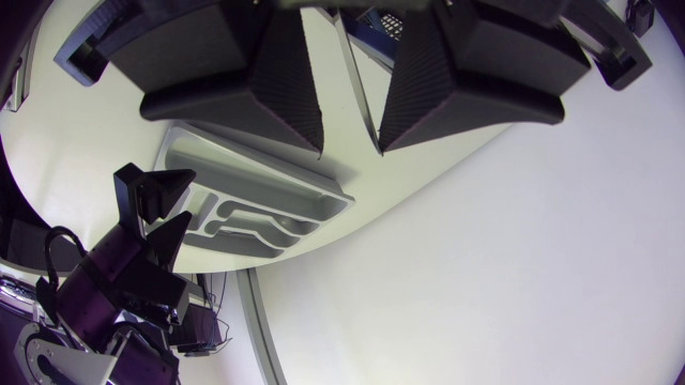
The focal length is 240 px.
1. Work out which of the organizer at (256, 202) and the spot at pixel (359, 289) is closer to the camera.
The organizer at (256, 202)
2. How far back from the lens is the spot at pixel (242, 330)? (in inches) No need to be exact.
About 43 inches
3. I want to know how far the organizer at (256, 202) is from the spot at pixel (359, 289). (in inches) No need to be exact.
About 19 inches
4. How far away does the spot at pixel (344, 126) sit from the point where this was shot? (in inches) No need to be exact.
About 15 inches
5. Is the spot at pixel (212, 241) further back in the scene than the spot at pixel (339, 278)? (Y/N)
N
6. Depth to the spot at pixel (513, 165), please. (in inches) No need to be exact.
About 21 inches
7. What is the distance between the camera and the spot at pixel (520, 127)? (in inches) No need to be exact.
About 20 inches
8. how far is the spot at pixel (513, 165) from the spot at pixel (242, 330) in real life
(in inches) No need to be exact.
About 55 inches
